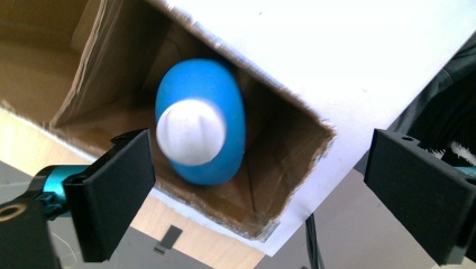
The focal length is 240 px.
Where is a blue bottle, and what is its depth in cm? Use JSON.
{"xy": [199, 103], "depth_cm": 11.0}
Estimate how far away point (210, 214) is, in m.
0.165
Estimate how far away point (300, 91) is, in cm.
30.4
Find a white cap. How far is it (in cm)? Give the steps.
Pixel: (191, 124)
Edges: (157, 126), (224, 138)
Size in pixels = √((224 - 157)² + (138 - 126)²) = 68 px
Physical size ≈ 3.2 cm
Depth = focal length × physical size / size in pixels = 240 × 3.2 / 68 = 11.3 cm
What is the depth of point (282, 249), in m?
1.200
